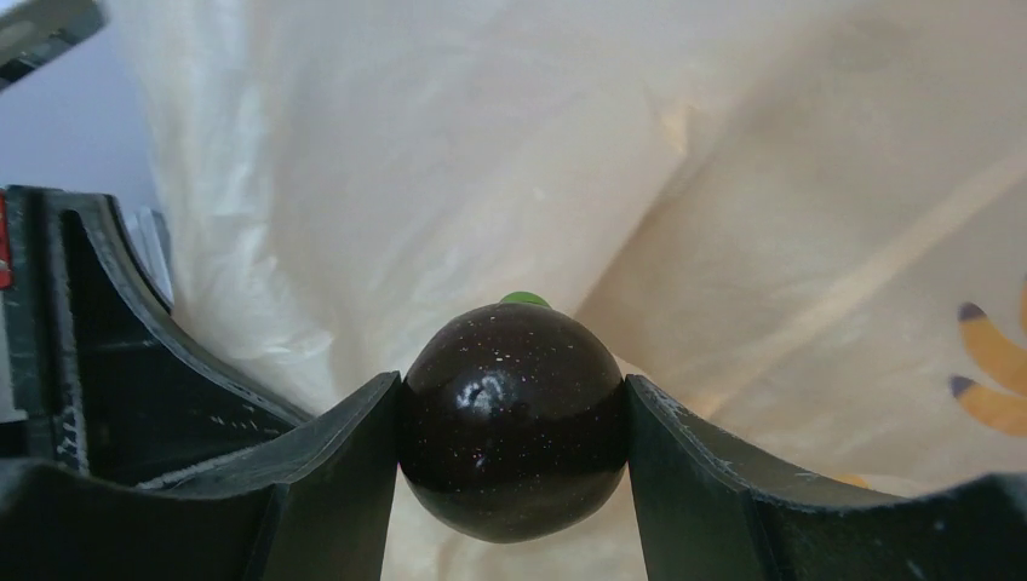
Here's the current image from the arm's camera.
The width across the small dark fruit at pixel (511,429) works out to 5.6 cm.
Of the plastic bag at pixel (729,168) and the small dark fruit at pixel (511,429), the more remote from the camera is the plastic bag.
